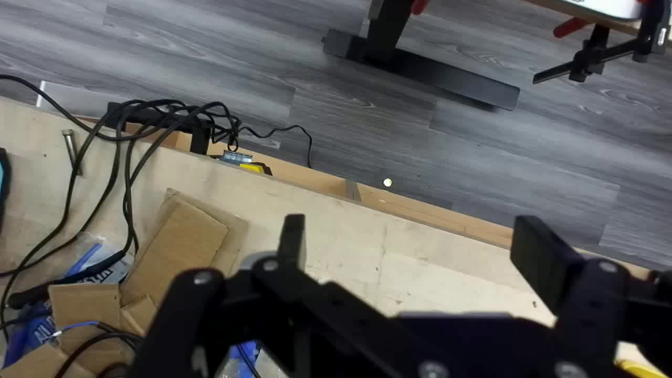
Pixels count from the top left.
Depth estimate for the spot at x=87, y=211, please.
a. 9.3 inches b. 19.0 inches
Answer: b
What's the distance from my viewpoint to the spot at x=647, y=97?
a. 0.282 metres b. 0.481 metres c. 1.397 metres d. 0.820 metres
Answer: c
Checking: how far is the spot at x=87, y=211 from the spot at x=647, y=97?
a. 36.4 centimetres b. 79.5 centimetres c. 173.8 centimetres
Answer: c
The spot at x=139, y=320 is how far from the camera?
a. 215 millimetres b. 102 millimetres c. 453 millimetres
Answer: c
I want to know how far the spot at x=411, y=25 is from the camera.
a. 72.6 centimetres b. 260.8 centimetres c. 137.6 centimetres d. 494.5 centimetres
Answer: c
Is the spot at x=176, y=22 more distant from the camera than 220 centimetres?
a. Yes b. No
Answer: b
